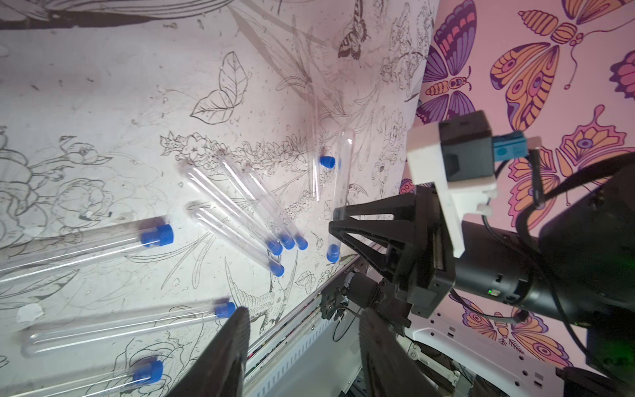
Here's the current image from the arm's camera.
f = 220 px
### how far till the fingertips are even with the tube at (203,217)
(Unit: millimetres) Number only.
117

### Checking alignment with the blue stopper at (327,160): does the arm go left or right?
right

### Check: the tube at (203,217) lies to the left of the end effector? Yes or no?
yes

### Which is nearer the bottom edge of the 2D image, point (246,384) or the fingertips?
point (246,384)

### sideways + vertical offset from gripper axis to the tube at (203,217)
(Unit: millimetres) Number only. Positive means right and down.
[-98, 25]

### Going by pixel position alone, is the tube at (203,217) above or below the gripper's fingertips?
above

